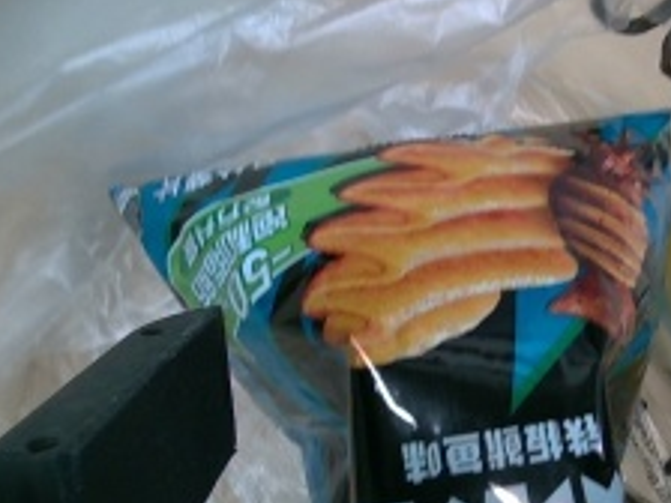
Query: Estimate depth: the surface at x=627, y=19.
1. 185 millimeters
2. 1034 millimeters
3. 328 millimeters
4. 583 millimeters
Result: 1. 185 millimeters
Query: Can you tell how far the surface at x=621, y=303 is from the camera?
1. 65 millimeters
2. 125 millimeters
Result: 2. 125 millimeters
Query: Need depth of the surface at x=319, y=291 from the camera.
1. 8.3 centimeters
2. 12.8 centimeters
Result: 2. 12.8 centimeters
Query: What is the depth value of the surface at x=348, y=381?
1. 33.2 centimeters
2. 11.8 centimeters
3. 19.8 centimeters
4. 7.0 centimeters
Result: 2. 11.8 centimeters
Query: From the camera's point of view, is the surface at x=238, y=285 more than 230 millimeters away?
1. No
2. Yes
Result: 1. No
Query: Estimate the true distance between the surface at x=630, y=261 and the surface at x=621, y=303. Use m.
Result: 0.014 meters
